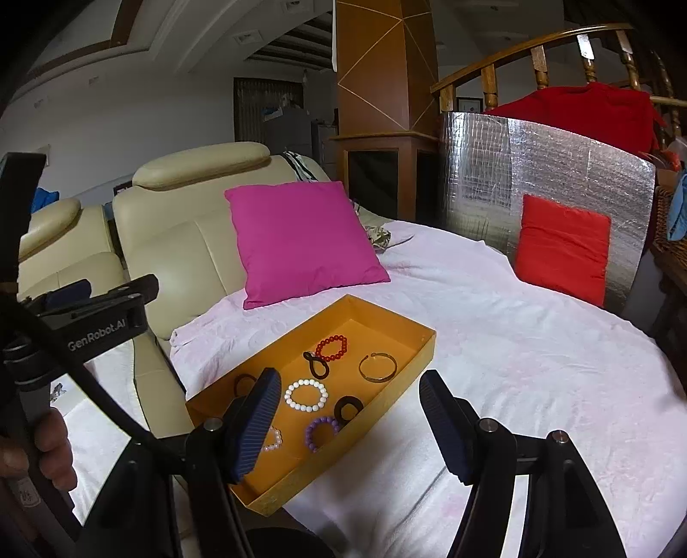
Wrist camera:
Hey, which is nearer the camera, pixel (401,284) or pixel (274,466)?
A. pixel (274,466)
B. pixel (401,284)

A

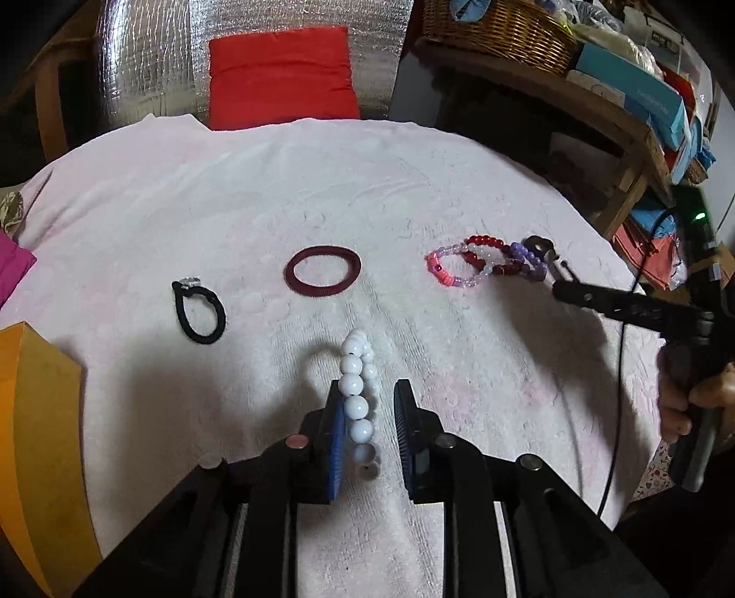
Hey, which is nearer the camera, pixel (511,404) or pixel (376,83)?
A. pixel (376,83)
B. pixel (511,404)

B

